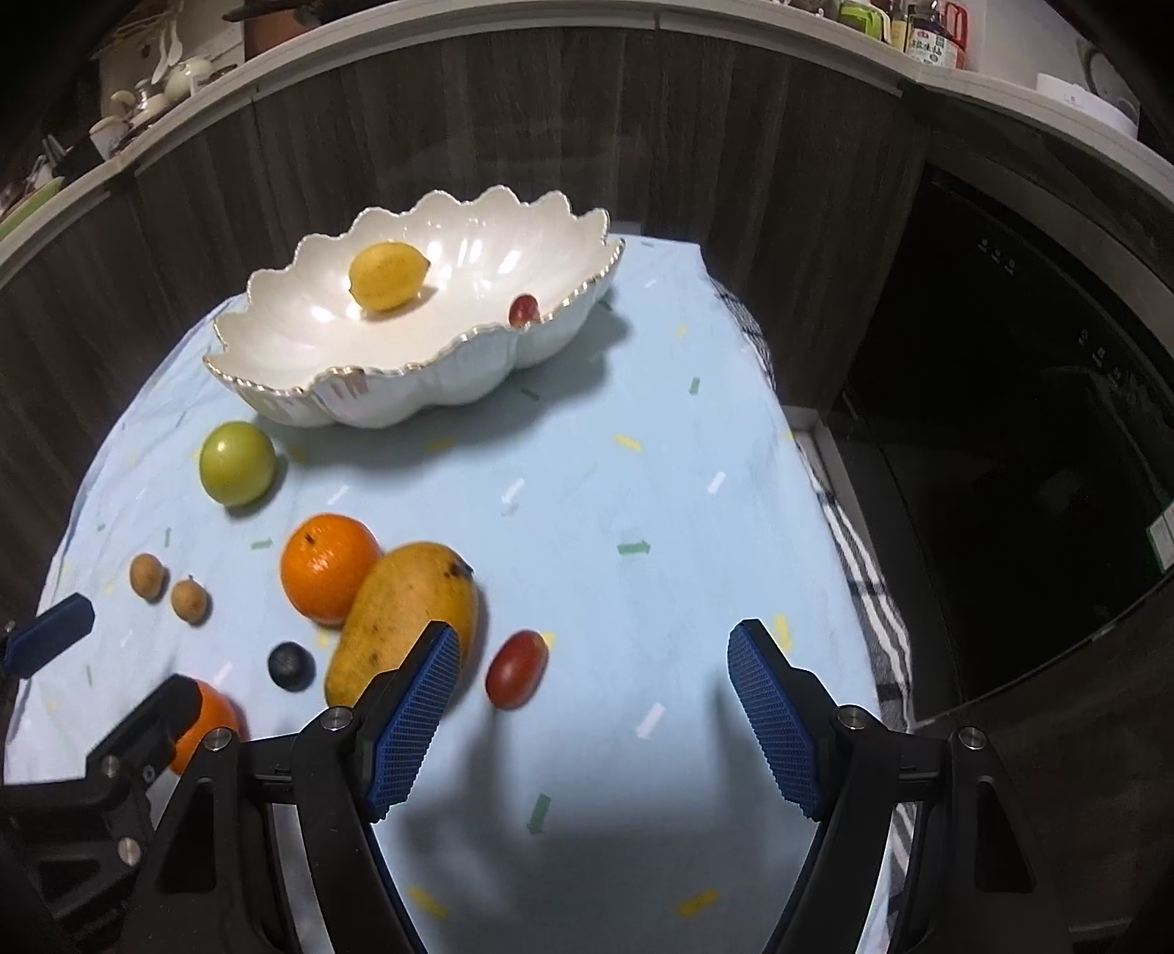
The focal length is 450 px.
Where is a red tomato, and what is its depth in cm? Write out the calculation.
Pixel: (516, 668)
Opposite edges: (493, 659), (540, 682)
Span in the image = sqrt((540 - 493)^2 + (682 - 659)^2) = 52 px
True span ≈ 1.9 cm
Distance from the camera = focal length * true span / span in the image = 450 * 1.9 / 52 = 16.4 cm
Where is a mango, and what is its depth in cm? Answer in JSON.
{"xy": [403, 617], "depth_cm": 13.8}
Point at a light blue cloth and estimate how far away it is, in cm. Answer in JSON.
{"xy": [587, 478], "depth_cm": 21.5}
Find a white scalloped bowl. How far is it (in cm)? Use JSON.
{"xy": [329, 382], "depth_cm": 16.2}
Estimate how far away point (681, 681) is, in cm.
15.8
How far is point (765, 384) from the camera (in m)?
0.245
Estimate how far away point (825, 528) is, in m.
0.192
